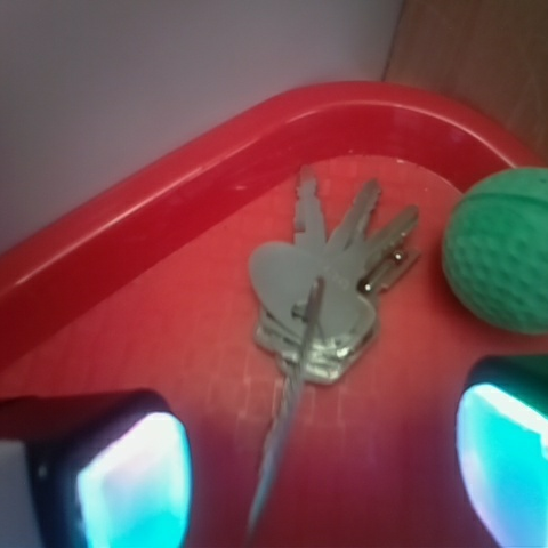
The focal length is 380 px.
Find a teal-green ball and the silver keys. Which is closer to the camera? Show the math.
Teal-green ball: pixel (530, 250), depth ≈ 7.6 cm
Silver keys: pixel (316, 291), depth ≈ 10.1 cm
Compare the depths: 7.6 < 10.1
Closer to the camera: teal-green ball
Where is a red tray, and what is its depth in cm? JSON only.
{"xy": [209, 171], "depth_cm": 10.2}
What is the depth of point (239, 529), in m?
0.083
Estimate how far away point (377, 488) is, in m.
0.089
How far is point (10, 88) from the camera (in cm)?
6.6
